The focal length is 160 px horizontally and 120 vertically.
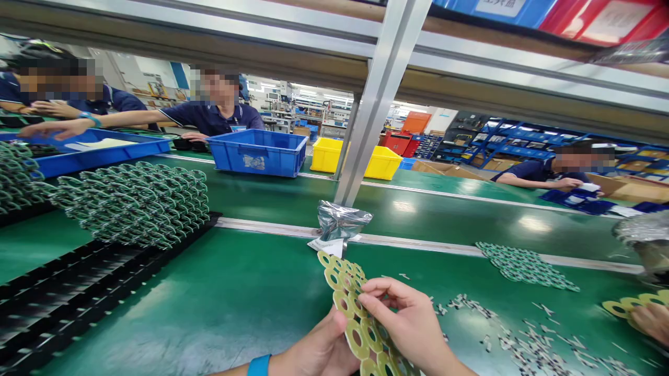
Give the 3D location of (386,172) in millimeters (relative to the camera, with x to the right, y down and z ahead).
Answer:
(265, -138, 885)

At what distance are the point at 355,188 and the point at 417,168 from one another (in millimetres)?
1584

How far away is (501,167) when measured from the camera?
5567 mm

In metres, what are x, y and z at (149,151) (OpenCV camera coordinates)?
(-0.849, -0.242, 0.740)

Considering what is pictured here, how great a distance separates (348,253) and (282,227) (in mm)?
195

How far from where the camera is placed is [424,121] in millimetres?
4664

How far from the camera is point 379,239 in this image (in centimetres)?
46.3

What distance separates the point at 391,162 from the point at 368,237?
58.6 centimetres

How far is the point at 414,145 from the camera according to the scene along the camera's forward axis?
5227mm

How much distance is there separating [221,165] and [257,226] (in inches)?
18.33

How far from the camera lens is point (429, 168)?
1.541m

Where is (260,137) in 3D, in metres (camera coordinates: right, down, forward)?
(-0.483, -0.445, 1.028)

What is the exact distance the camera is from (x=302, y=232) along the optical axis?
17.18 inches

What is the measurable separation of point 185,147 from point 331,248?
1.081 meters

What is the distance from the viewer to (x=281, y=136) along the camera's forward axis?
39.98 inches

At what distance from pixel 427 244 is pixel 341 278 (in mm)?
361

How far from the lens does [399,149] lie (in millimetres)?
5221

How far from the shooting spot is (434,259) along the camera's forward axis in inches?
16.69
